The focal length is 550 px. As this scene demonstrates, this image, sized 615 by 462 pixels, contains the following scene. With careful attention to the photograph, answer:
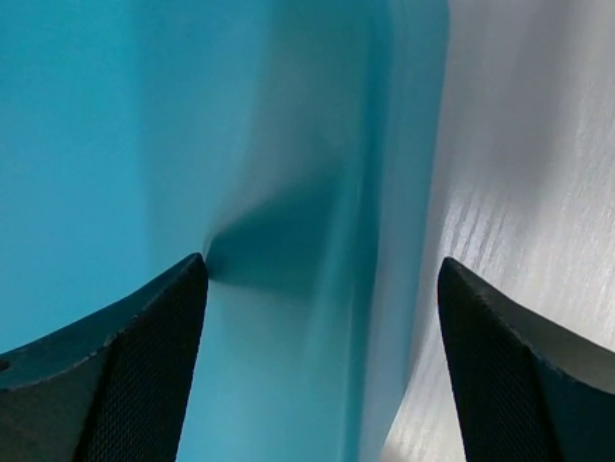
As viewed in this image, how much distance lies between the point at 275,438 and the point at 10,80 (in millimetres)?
129

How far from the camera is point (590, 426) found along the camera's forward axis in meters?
0.062

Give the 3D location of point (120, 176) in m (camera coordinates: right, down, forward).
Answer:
(-0.052, -0.015, 0.154)

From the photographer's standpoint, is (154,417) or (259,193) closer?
(154,417)

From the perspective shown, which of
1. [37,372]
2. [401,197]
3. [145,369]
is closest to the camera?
[37,372]

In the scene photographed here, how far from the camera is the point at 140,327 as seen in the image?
0.098m

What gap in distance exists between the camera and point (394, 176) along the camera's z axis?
0.436 ft

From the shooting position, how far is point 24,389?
0.206 ft

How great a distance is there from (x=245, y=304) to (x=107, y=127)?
0.199 feet

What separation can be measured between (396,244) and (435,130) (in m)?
0.045

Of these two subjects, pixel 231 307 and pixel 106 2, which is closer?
pixel 106 2

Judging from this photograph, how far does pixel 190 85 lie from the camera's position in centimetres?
13.3

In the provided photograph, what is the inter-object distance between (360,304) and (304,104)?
0.051 metres

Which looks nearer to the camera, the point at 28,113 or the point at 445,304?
the point at 445,304

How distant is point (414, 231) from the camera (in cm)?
17.1

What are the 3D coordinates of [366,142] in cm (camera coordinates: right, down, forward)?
(1.3, -1.9, 12.1)

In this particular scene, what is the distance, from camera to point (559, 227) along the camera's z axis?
0.173 meters

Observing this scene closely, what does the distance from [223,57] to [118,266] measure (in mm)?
75

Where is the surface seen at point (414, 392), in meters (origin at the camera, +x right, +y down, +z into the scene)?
(0.043, 0.064, 0.222)

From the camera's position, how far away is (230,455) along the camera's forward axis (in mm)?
180

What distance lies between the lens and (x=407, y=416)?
0.228m

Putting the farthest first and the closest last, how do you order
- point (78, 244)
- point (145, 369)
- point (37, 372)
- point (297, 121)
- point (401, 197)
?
point (78, 244) > point (401, 197) > point (297, 121) > point (145, 369) > point (37, 372)

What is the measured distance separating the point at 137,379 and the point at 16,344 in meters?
0.135
